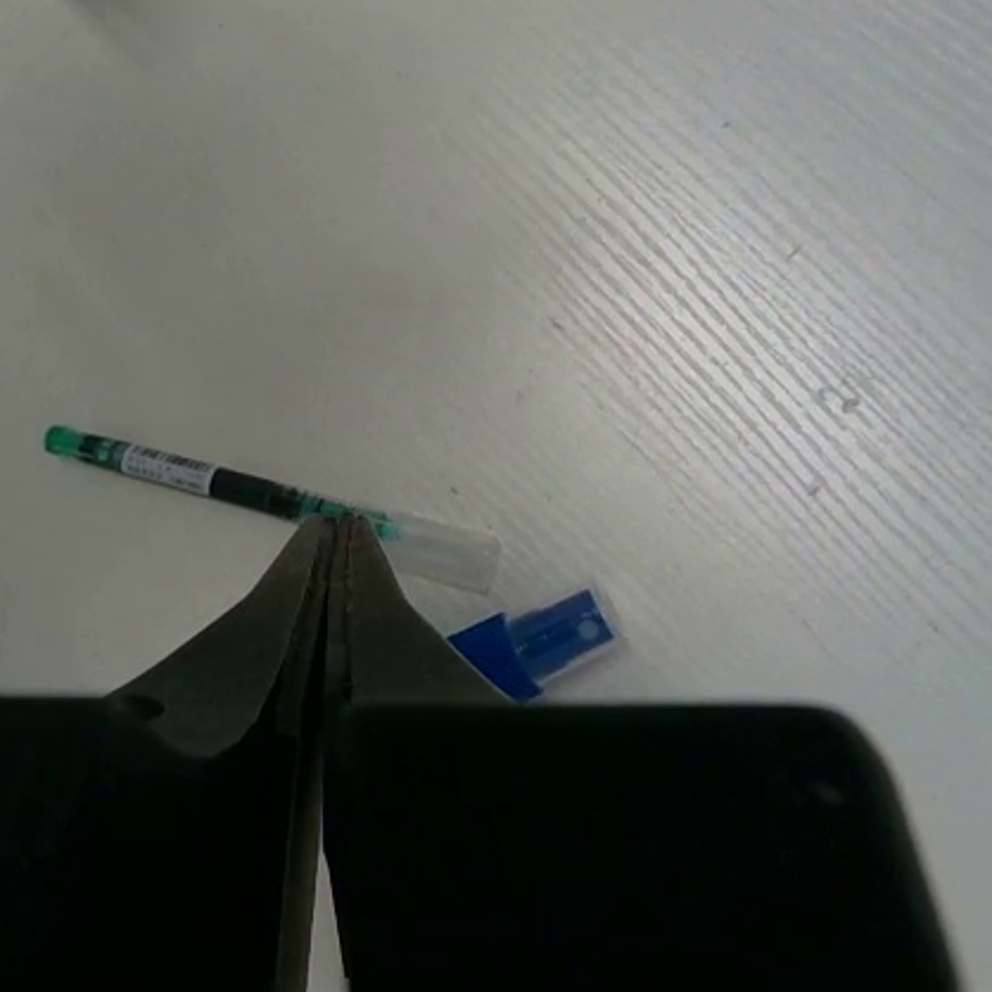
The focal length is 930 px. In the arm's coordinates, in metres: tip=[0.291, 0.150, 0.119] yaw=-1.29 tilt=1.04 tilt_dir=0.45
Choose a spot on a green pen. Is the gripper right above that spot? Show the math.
Green pen: at (449, 554)
Going straight down, the gripper lands at: (462, 548)
Gap right in the picture: about -0.004 m
Gap up in the picture: about -0.001 m
Picture right, in the arm's axes = (cos(yaw), sin(yaw)) = (cos(-1.29), sin(-1.29)) = (0.277, -0.961)
Picture up, in the arm's axes = (-sin(yaw), cos(yaw)) = (0.961, 0.277)
Move = gap right * picture right + gap up * picture up = -0.004 * (0.277, -0.961) + (-0.001) * (0.961, 0.277) = (-0.002, 0.004) m
Target = tip + move = (0.291, 0.150) + (-0.002, 0.004) = (0.289, 0.154) m
Distance to move = sqrt((-0.002)^2 + 0.004^2) = 0.004 m
Lined up (within 0.02 m)? 0.004 < 0.02, so yes
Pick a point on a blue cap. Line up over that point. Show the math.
Blue cap: at (523, 649)
Going straight down, the gripper lands at: (462, 548)
Gap right in the picture: about 0.018 m
Gap up in the picture: about -0.024 m
Picture right, in the arm's axes = (cos(yaw), sin(yaw)) = (cos(-1.29), sin(-1.29)) = (0.277, -0.961)
Picture up, in the arm's axes = (-sin(yaw), cos(yaw)) = (0.961, 0.277)
Move = gap right * picture right + gap up * picture up = 0.018 * (0.277, -0.961) + (-0.024) * (0.961, 0.277) = (-0.018, -0.024) m
Target = tip + move = (0.291, 0.150) + (-0.018, -0.024) = (0.273, 0.126) m
Distance to move = sqrt((-0.018)^2 + (-0.024)^2) = 0.030 m
Lined up already (within 0.02 m)? 0.030 >= 0.02, so no
